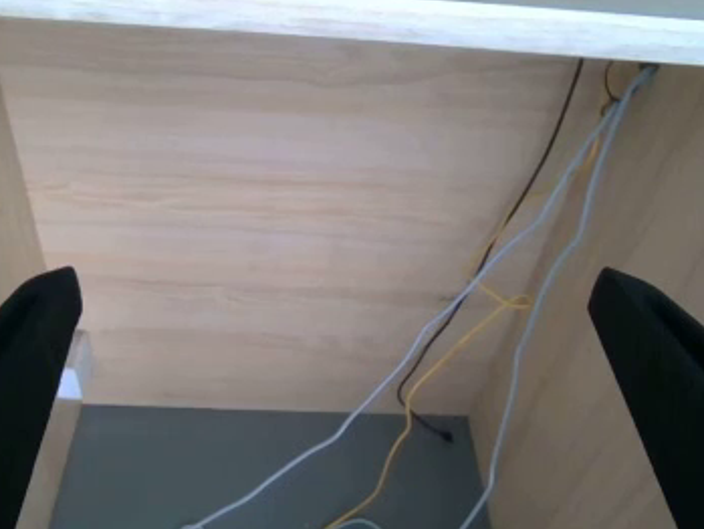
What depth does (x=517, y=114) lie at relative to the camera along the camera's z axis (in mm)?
886

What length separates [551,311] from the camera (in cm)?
99.8

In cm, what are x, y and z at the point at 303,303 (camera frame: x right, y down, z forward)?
(-7.4, 6.8, 107.3)

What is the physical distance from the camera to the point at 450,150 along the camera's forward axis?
91.3 centimetres

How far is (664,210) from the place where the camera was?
776 millimetres

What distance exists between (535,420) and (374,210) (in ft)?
1.304

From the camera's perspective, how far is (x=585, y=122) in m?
0.885

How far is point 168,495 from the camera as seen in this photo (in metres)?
1.102

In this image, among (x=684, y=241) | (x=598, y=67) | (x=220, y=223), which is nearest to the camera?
(x=684, y=241)

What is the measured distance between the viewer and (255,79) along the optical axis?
0.816 m

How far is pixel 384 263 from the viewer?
40.66 inches

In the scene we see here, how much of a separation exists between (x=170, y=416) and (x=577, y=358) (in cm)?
70.7

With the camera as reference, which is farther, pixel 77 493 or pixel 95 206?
pixel 77 493

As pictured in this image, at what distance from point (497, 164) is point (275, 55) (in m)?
0.331

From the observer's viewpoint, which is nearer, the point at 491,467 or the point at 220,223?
the point at 220,223

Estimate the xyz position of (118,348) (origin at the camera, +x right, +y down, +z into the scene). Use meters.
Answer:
(-0.386, 0.143, 1.094)

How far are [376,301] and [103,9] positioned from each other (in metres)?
0.859

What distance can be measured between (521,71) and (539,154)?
12.4cm

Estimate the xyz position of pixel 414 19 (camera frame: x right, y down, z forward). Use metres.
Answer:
(0.024, -0.090, 0.265)

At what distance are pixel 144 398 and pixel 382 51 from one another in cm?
74.3

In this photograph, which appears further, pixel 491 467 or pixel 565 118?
pixel 491 467

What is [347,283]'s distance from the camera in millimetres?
1055

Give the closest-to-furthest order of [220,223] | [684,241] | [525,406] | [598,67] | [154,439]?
[684,241]
[598,67]
[220,223]
[525,406]
[154,439]
